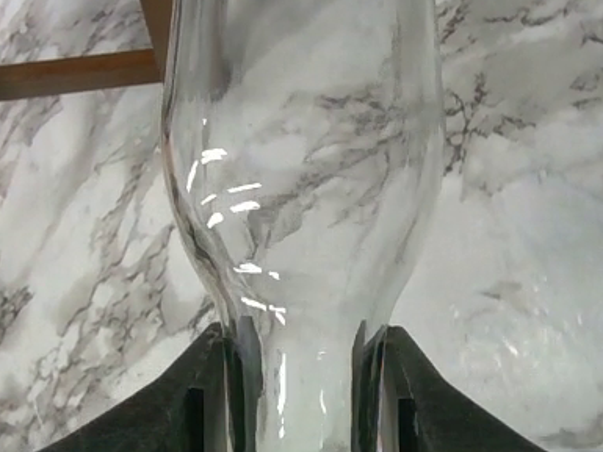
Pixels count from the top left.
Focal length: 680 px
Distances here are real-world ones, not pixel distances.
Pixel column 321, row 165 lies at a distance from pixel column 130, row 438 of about 6 cm.
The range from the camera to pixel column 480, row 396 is 22 cm.
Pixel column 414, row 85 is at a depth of 13 cm.
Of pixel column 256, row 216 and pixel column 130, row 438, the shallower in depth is pixel column 130, row 438.
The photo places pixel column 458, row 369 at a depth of 23 cm.
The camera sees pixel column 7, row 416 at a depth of 45 cm.
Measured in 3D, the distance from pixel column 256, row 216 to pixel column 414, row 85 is 4 cm.
